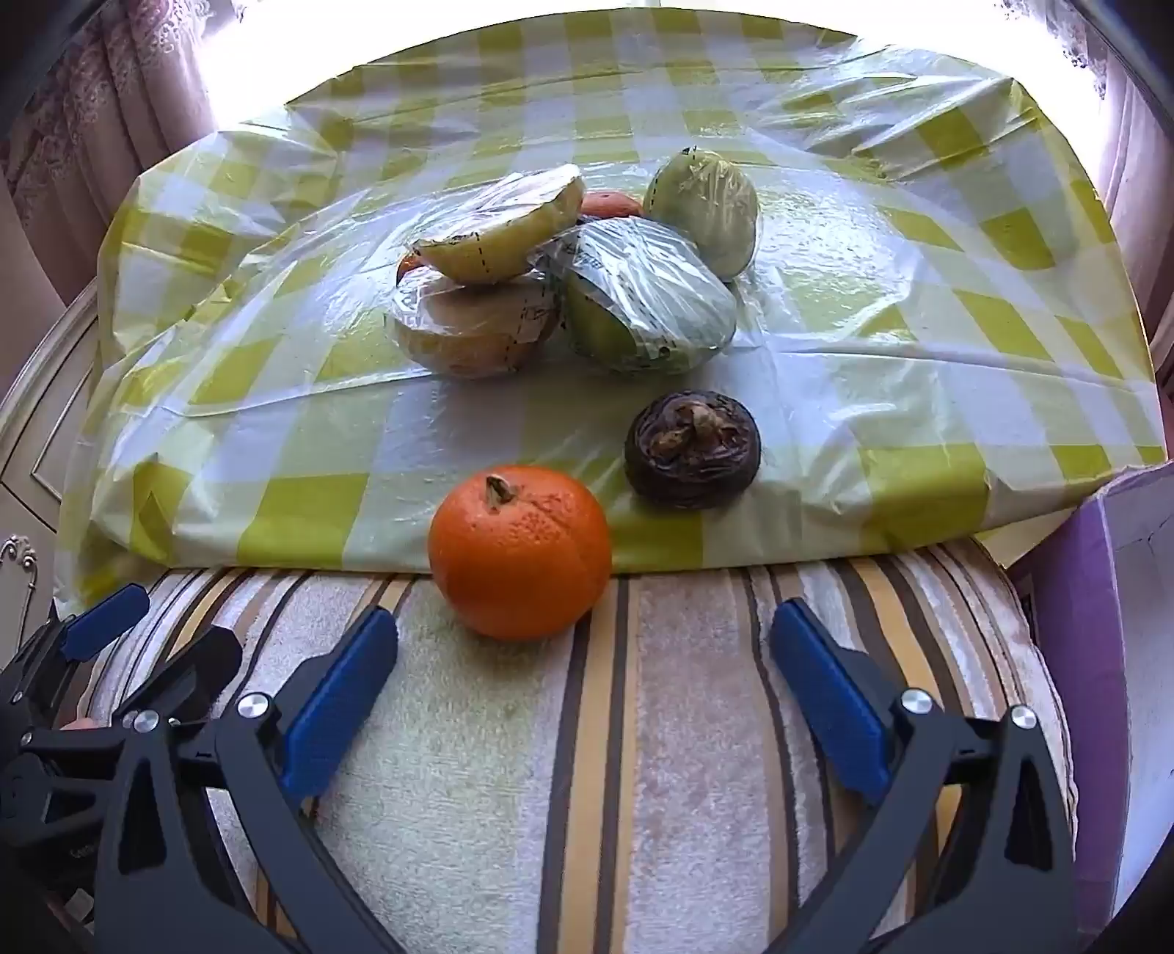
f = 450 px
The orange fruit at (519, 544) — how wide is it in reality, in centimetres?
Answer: 4.3 cm
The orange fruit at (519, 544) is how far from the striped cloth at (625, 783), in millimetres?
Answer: 58 mm
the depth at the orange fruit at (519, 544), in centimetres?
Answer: 9.4 cm
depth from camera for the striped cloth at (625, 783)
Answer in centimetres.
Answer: 8.2 cm
